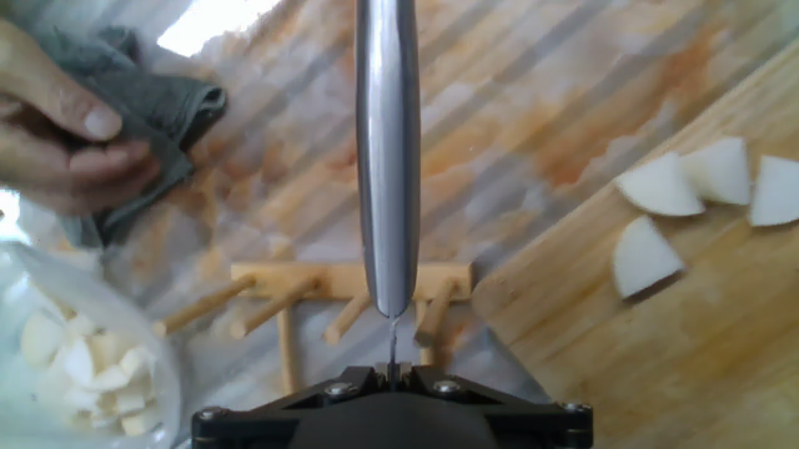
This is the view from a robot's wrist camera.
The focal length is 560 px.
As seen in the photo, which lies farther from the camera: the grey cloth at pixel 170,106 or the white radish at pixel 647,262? The grey cloth, by depth.
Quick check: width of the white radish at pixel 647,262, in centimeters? 3 cm wide.
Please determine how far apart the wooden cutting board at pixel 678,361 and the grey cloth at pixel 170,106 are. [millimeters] Looks like 337 mm.
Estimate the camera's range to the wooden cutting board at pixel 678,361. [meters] I'd estimate 0.31 m.
